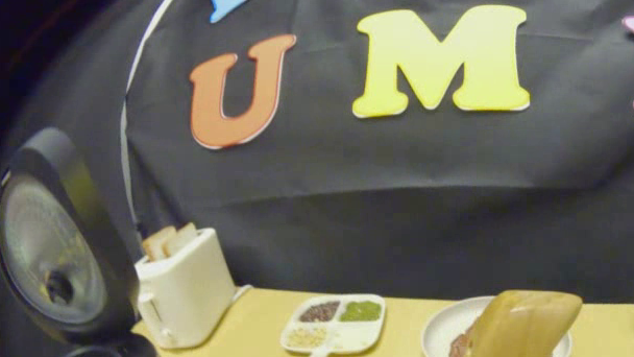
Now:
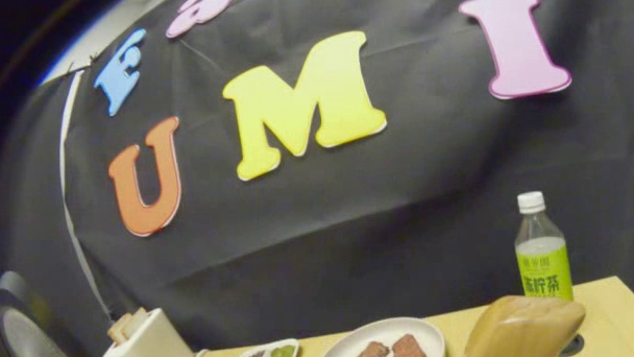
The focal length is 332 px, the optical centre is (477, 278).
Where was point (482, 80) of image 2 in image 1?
[629, 94]
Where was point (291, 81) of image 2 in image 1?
[439, 34]
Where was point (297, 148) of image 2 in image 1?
[429, 101]
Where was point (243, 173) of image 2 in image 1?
[359, 110]
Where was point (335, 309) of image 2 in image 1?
[414, 272]
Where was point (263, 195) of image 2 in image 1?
[372, 138]
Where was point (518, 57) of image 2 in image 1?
out of view
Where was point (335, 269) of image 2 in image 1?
[432, 234]
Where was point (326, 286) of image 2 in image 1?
[416, 249]
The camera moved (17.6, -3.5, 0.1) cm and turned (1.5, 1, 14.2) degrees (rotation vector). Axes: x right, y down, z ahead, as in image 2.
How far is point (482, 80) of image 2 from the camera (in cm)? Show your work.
In image 1: (629, 94)
Lens distortion: too large to triangulate
Estimated depth: about 52.9 cm
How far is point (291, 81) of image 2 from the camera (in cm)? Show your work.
In image 1: (439, 34)
Lens distortion: too large to triangulate
Estimated depth: about 49.8 cm
